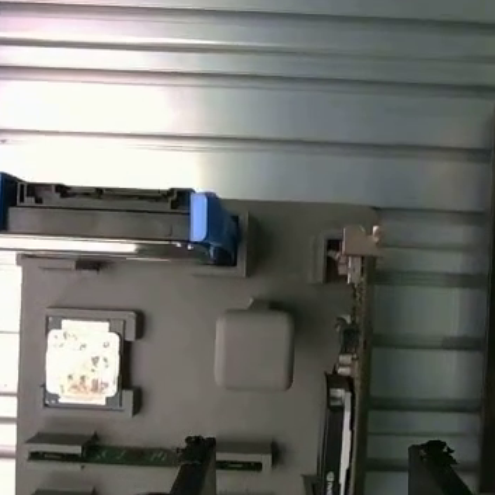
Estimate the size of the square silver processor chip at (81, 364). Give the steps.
Real size: about 4.9 cm
Endpoints: (80, 405), (84, 322)
Size in pixels = sqrt((84 - 80)^2 + (405 - 322)^2) = 83 px
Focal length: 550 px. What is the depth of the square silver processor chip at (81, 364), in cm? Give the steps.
Distance = focal length * real size / size in pixels = 550 * 4.9 / 83 = 32.5 cm
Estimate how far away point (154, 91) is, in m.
0.35
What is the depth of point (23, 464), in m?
0.32
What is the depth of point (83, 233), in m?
0.19
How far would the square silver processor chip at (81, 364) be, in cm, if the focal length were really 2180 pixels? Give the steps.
Distance = focal length * real size / size in pixels = 2180 * 4.9 / 83 = 128.7 cm
